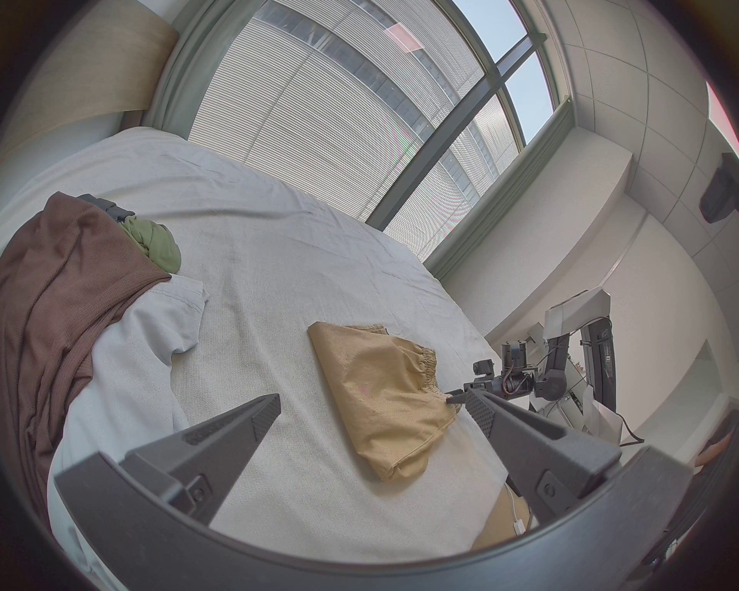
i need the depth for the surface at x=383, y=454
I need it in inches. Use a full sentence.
The distance between the lens and the surface at x=383, y=454 is 8.1 in.
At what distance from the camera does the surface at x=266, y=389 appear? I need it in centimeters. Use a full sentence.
The estimated depth of the surface at x=266, y=389 from the camera is 21.6 cm.
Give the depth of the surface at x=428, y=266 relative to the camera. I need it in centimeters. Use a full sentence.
The surface at x=428, y=266 has a depth from the camera of 186.3 cm.
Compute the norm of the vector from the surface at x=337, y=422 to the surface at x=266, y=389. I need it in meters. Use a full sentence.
As the crow flies, the surface at x=337, y=422 to the surface at x=266, y=389 is 0.104 m.
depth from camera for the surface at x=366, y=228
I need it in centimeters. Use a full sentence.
From the viewpoint of this photo, the surface at x=366, y=228 is 126.0 cm away.
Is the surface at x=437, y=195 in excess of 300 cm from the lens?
no
